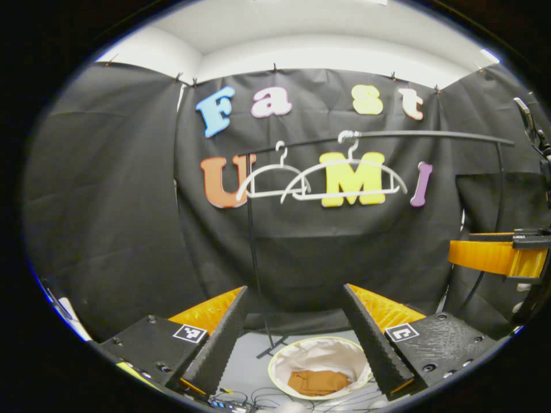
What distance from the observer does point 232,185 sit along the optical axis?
92.0cm

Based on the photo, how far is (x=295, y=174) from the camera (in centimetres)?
85.9

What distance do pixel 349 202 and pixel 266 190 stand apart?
407 millimetres

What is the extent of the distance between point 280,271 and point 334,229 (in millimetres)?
386

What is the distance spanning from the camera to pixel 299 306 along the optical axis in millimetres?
968

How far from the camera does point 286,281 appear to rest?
93.9 centimetres

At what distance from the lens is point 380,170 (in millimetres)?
763

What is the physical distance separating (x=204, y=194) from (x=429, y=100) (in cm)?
142.9

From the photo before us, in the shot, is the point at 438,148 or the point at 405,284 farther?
the point at 405,284

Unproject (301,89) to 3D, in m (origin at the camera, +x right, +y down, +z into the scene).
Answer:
(0.118, -0.737, 0.811)

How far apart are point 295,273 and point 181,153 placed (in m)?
0.978

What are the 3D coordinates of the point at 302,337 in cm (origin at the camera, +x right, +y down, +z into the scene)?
(15.2, 103.2, 95.4)

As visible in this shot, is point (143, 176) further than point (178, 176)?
No

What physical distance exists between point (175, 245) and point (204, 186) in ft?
1.265

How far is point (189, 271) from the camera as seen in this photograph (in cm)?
89.5

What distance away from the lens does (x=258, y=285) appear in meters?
0.837

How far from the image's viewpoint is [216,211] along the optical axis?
94.1 centimetres

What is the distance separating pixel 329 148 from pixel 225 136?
54.0cm

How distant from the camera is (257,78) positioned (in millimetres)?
831

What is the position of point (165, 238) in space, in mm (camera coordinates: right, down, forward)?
(-571, 177, 805)
